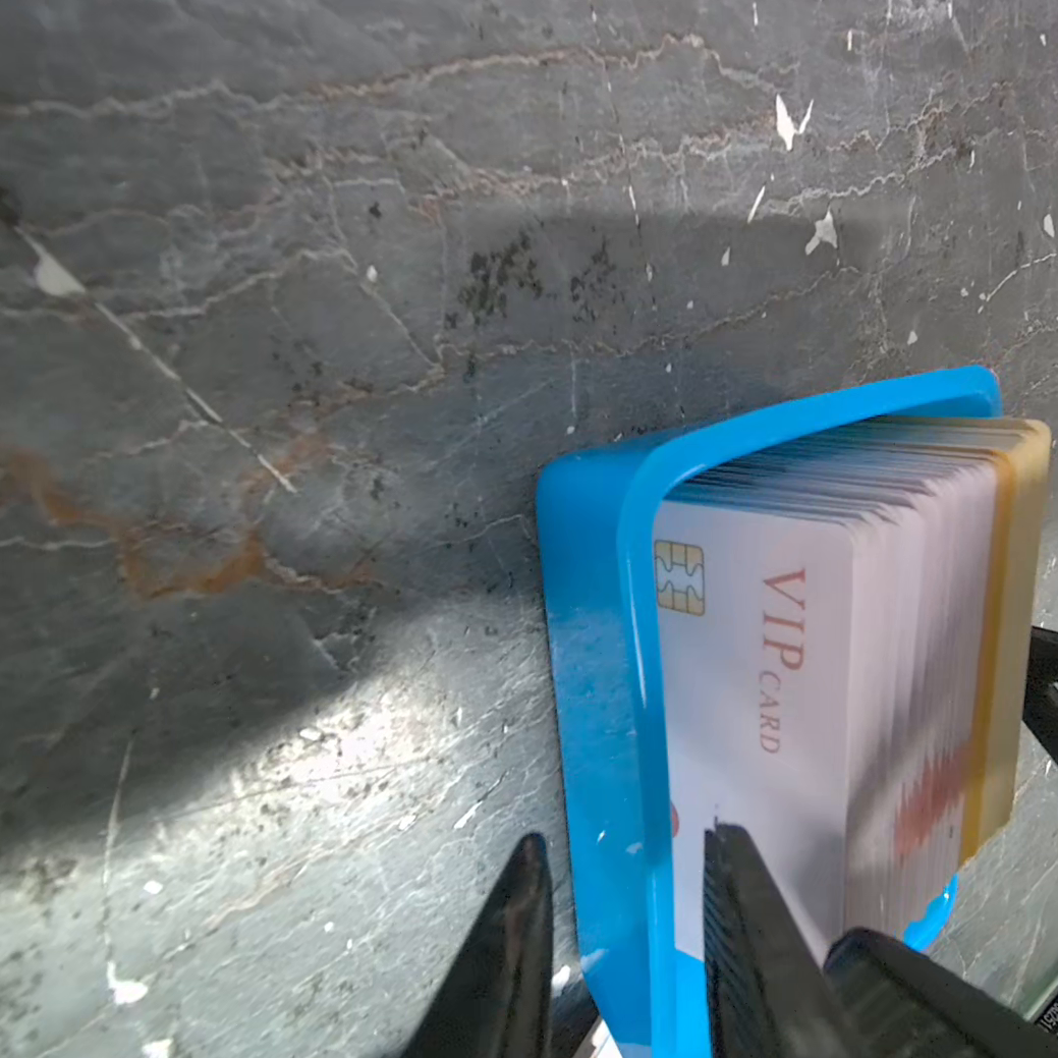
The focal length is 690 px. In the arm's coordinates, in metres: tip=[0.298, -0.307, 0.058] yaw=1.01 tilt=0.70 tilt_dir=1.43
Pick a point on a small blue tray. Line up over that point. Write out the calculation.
Small blue tray: pixel (652, 1005)
Where the gripper would land: (495, 744)
Error right in the picture ≈ 0.009 m
Error up in the picture ≈ -0.030 m
Picture right, in the arm's axes = (cos(yaw), sin(yaw)) = (cos(1.01), sin(1.01)) = (0.532, 0.847)
Picture up, in the arm's axes = (-sin(yaw), cos(yaw)) = (-0.847, 0.532)
Move = error right · picture right + error up · picture up = 0.009 · (0.532, 0.847) + (-0.030) · (-0.847, 0.532) = (0.030, -0.008) m
Goal = tip + move = (0.298, -0.307) + (0.030, -0.008) = (0.328, -0.315) m
Length of the move = √(0.030² + (-0.008)²) = 0.031 m
Lined up before moving (within 0.02 m)? 0.031 ≥ 0.02, so no
